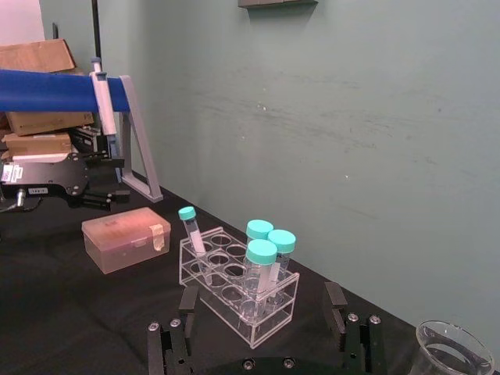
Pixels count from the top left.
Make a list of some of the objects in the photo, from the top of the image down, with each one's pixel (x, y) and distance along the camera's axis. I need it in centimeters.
brown cardboard box: [49, 55]; 165.8 cm
brown cardboard box: [17, 145]; 164.5 cm
tube with teal cap: [187, 215]; 40.9 cm
tube with teal cap: [255, 229]; 38.2 cm
tube with teal cap: [284, 241]; 36.1 cm
clear plastic box: [115, 242]; 45.6 cm
tube with teal cap: [261, 255]; 33.1 cm
clear plastic box: [223, 292]; 41.6 cm

